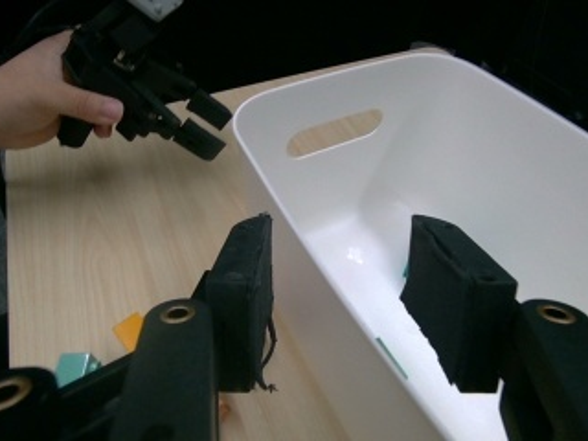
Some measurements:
<question>Estimate the camera's range to the surface at (120, 252). Give it in millimeters. No need to be exact.</question>
<answer>347mm</answer>
<question>Estimate the camera's range to the surface at (129, 418). Give it in millimeters. No need to be exact.</question>
<answer>48mm</answer>
<question>Estimate the camera's range to the surface at (519, 33). Give it in millimeters. No need to be exact.</question>
<answer>1581mm</answer>
<question>Estimate the camera's range to the surface at (394, 206). Give it in millimeters. No need to be exact.</question>
<answer>372mm</answer>
<question>Estimate the camera's range to the surface at (184, 74). Give it in millimeters. No need to be exact.</question>
<answer>382mm</answer>
<question>Estimate the camera's range to the surface at (375, 68). Give it in millimeters. No need to be exact.</question>
<answer>272mm</answer>
